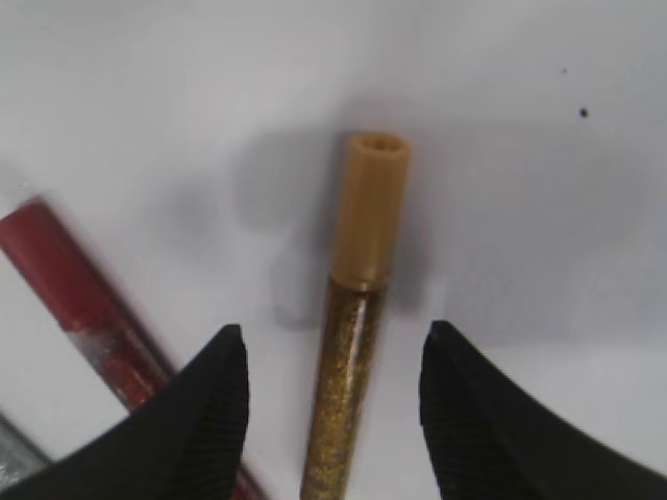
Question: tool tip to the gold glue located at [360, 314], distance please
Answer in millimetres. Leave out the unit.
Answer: 10

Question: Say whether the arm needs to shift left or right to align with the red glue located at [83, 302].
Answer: left

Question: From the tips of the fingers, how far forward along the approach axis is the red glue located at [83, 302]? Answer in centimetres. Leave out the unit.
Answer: 1.5

